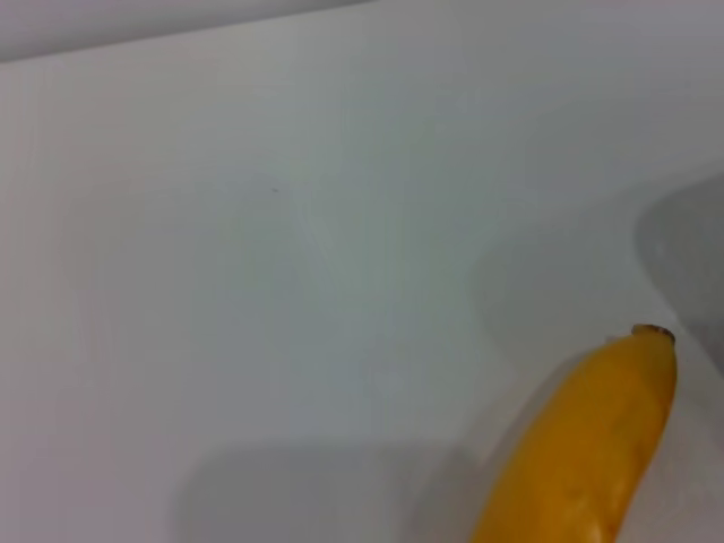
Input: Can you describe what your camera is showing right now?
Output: I see a plain, pale surface with a yellow-orange banana lying at the lower right, partly cut off by the bottom of the view. A grey shape pokes in at the right edge, and soft shadows fall across the surface. Most of the surface is empty.
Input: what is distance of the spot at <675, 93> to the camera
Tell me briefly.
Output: Maybe 13.7 in.
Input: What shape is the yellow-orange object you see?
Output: Long, rounded and tapering at the tip
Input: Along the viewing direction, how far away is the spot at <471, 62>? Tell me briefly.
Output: 14.3 in.
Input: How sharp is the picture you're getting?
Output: It's rather soft and blurry, with little fine detail.
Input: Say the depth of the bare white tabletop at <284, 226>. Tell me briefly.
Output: Somewhere near 11.8 in.
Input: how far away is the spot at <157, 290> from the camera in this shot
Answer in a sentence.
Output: The camera is 11.1 in from the spot at <157, 290>.
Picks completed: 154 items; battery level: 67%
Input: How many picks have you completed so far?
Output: I have completed 154 picks.
